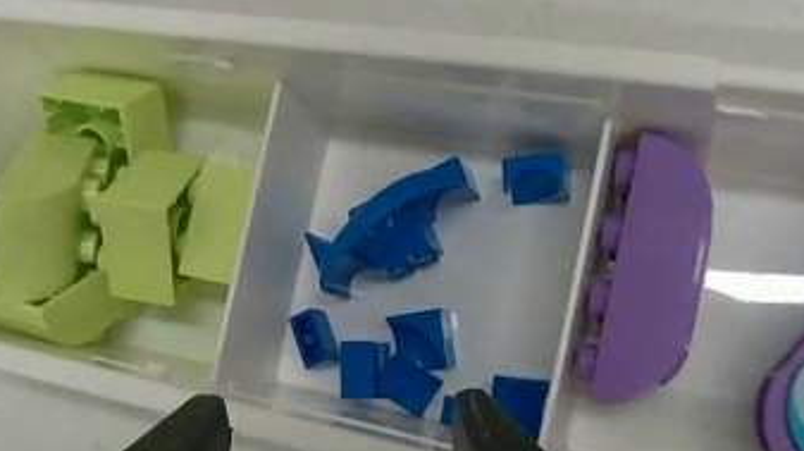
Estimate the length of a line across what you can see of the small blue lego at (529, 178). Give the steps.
True size ≈ 1.7 cm
Opposite edges: (502, 178), (569, 178)
Size in pixels = 569 - 502 = 67 px
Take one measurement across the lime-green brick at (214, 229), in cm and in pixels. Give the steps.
True size ≈ 3.1 cm
Opposite edges: (204, 280), (227, 165)
Size in pixels = √((227 - 204)² + (280 - 165)²) = 117 px
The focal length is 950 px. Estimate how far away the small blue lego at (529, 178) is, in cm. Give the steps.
Distance = focal length · true size / size in pixels = 950 · 1.7 / 67 = 24.1 cm
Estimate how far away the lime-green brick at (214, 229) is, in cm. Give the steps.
Distance = focal length · true size / size in pixels = 950 · 3.1 / 117 = 25.2 cm
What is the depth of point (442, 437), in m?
0.243
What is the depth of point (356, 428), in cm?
22.2
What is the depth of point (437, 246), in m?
0.261
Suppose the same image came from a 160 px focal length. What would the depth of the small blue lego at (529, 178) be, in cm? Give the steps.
Distance = focal length · true size / size in pixels = 160 · 1.7 / 67 = 4.1 cm
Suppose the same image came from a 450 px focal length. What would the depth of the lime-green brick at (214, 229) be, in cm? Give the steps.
Distance = focal length · true size / size in pixels = 450 · 3.1 / 117 = 11.9 cm
